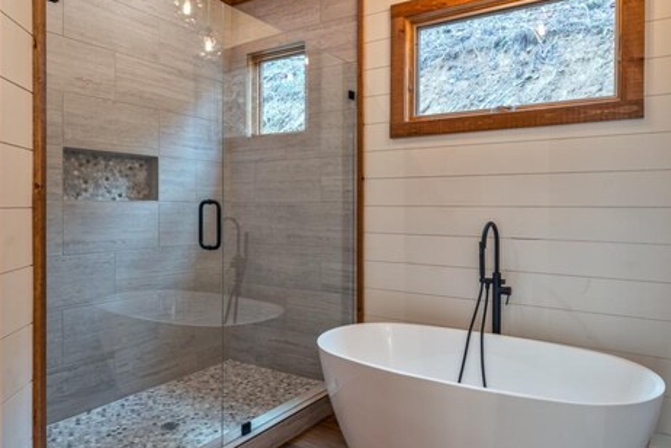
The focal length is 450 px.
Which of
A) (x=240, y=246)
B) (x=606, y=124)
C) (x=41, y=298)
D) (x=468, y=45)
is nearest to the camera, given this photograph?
(x=41, y=298)

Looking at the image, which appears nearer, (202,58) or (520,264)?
(520,264)

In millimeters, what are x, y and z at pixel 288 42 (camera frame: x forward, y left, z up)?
(3059, 318, 1242)

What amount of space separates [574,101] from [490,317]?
1.19 metres

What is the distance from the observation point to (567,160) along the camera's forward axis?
2177 mm

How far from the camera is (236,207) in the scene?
3044 mm

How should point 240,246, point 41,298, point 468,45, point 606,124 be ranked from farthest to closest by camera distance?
point 240,246
point 468,45
point 606,124
point 41,298

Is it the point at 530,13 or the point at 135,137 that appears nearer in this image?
the point at 530,13

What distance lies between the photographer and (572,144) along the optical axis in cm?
216

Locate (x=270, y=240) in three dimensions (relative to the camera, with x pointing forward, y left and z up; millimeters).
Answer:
(3034, 421, -104)

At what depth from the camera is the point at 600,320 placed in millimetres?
2136

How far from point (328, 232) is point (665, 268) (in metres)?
1.85

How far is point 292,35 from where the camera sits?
3.08 meters

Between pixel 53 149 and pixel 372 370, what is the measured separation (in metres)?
1.98

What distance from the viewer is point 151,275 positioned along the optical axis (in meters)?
2.99

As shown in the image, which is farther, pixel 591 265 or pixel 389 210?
pixel 389 210

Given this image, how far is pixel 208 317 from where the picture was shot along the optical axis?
3100 mm

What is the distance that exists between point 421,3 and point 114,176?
212 cm

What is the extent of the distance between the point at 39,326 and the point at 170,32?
2.21 metres

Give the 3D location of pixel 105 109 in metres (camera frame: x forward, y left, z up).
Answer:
(2.66, 1.32, 0.66)

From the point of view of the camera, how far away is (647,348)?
6.69ft

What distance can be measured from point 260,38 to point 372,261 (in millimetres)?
1719

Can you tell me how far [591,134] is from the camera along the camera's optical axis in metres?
2.11
